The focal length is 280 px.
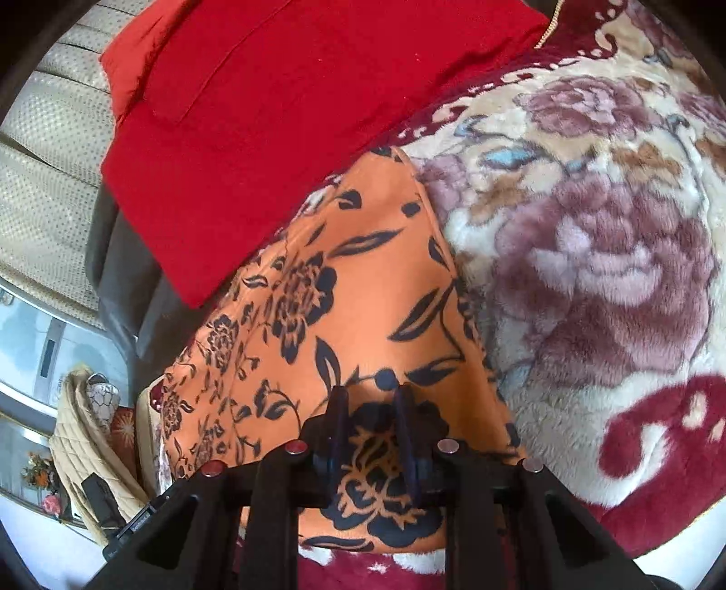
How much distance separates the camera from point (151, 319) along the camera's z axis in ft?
2.251

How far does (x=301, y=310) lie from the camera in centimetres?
17.9

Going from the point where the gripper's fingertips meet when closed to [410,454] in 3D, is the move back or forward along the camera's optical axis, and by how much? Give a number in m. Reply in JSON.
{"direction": "back", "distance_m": 0.055}

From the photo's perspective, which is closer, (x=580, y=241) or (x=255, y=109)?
(x=580, y=241)

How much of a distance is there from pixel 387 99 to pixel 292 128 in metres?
0.170

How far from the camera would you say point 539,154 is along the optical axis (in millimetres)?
129

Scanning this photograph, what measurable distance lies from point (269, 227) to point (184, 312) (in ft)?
1.230

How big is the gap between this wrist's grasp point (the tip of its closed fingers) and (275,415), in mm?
75

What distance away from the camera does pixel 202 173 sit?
421mm

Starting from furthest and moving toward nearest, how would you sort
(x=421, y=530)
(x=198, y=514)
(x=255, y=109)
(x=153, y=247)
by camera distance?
(x=153, y=247), (x=255, y=109), (x=421, y=530), (x=198, y=514)

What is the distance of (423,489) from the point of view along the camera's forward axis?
64mm

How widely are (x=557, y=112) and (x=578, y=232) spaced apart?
0.112 m

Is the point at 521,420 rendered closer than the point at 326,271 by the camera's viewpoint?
Yes

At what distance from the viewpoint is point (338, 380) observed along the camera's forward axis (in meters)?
0.133

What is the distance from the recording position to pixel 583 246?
97 millimetres

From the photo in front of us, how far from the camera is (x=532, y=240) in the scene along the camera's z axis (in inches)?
4.61

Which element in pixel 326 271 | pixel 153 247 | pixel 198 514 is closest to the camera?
pixel 198 514

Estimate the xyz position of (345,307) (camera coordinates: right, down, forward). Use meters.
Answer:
(-0.012, -0.006, 0.146)

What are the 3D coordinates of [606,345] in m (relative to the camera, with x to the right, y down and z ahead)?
(0.093, 0.011, 0.080)

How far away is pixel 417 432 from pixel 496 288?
80 mm

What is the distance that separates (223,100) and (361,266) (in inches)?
18.95

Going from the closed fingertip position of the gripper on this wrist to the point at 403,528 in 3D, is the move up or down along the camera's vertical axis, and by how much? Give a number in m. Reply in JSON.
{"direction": "down", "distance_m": 0.043}

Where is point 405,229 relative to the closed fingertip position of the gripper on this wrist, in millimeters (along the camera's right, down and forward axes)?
(18, -83, 14)

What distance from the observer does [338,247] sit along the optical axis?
6.84 inches

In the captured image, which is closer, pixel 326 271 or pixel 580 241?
pixel 580 241

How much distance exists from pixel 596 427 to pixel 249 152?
571mm

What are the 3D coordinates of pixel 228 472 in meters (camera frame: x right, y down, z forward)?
(-0.042, 0.046, 0.067)
